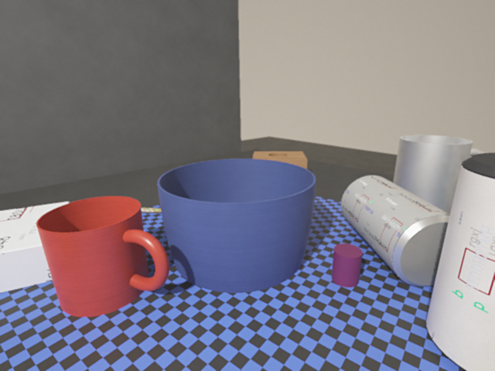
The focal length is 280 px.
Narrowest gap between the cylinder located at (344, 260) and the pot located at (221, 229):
1.0 in
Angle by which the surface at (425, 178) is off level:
90°
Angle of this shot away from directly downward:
72°
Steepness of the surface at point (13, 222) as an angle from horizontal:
0°
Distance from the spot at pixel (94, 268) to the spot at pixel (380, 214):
9.4 in
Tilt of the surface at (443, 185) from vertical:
0°
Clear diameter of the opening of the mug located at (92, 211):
2.8 in
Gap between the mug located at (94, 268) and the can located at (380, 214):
6.9 in
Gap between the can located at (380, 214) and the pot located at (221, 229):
2.0 in
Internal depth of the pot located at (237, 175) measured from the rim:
3.0 in
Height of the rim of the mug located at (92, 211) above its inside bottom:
2.7 in
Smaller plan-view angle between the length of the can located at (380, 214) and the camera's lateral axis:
87°
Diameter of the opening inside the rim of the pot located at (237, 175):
5.7 in
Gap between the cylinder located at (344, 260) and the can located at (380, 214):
0.8 in
